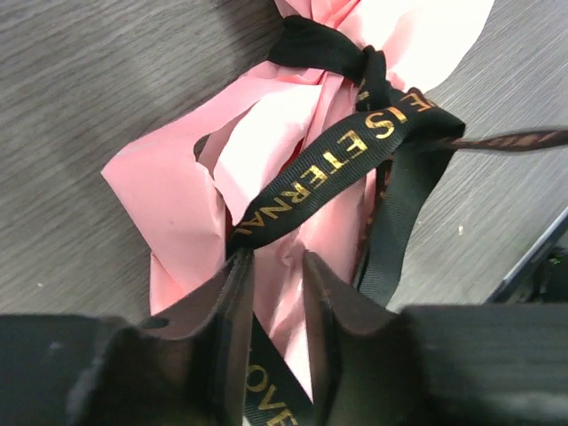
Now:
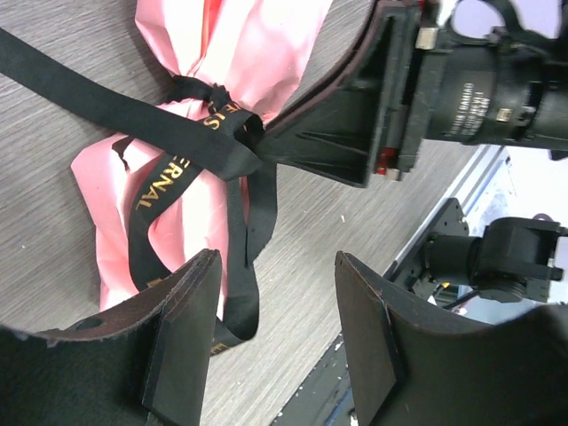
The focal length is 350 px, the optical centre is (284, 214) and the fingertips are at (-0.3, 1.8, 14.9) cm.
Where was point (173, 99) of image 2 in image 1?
[286, 65]
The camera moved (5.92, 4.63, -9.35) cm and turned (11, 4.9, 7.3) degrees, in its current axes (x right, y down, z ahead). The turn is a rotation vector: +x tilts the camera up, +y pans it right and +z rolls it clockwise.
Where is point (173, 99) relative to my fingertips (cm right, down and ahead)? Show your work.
In image 1: (286, 65)
Lens distortion: small
Without the rotation = (286, 65) rotated by (-11, -4.9, -7.3) degrees = (243, 141)
Parallax in x = 243 - 173 = 70 px
Pixels from centre = 243 - 284 = -41 px
Depth = (focal length * move right - pixels from centre * move ahead) / parallax = (350 * 5.92 - (-41) * (-9.35)) / 70 = (2072 - 383.35) / 70 = 1688.65 / 70 = 24.1 cm
Right of the camera = (x - centre x) * depth / focal length = (173 - 284) * 24.1 / 350 = -7.6 cm
Down from the camera = (y - centre y) * depth / focal length = (99 - 214) * 24.1 / 350 = -7.9 cm
From the fingertips = (right, down, depth) - fingertips = (-7.6, -7.9, 24.1) - (-0.3, 1.8, 14.9) = (-7.3, -9.7, 9.2) cm
Would closing now pinch that exact spot? no
